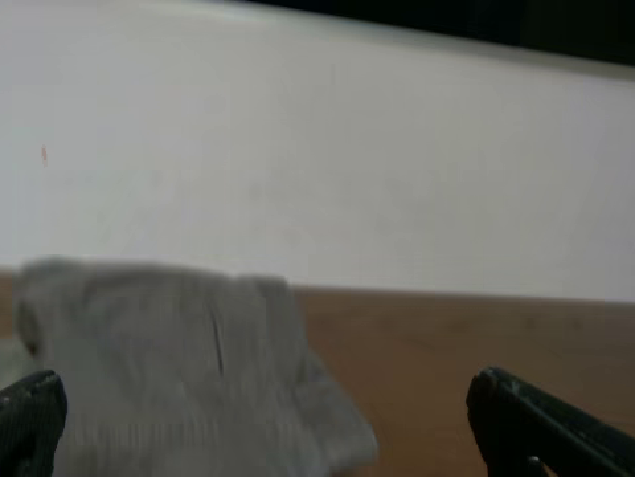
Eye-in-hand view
(1) Do you know how far the fingertips are from the cloth at pixel (205, 395), in millimetres? Answer in JSON.
Solution: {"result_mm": 212}
